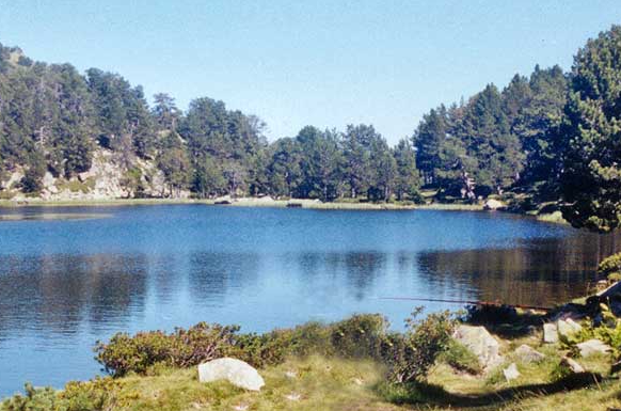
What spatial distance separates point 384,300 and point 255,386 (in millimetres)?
26351

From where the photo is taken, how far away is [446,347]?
1938 cm

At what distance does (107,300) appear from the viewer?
43.2 m

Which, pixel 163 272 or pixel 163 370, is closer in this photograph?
pixel 163 370

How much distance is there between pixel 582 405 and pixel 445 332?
26.0 ft

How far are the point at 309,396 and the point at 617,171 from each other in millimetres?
33705

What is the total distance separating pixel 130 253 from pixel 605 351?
2204 inches

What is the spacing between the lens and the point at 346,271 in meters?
57.5

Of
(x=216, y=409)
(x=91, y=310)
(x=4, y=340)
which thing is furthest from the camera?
(x=91, y=310)

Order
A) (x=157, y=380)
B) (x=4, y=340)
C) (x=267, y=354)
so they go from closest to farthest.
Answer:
(x=157, y=380), (x=267, y=354), (x=4, y=340)

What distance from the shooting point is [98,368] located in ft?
88.6

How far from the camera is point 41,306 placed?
40561 mm

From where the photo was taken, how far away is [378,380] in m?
17.8

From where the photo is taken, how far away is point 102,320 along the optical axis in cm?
3706

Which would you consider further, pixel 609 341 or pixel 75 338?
pixel 75 338

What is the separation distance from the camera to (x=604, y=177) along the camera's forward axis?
43610mm

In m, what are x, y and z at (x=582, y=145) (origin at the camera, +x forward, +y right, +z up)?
(47.73, 17.50, 3.76)

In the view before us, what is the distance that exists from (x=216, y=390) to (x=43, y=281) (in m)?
37.6

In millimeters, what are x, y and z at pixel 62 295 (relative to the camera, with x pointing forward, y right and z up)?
(44374, -15228, -5538)

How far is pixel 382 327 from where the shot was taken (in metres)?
22.2

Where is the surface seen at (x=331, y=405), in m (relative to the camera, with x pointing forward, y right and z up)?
(14.64, 0.43, -4.09)

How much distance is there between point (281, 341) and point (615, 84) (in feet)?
139

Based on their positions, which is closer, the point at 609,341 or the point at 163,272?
the point at 609,341
